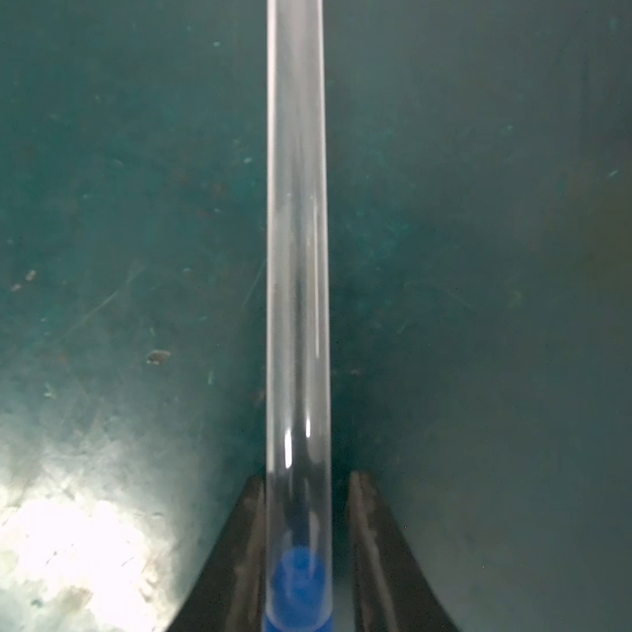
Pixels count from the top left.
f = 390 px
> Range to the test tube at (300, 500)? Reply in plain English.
Along the camera's viewing axis, the test tube is 9.6 cm out.
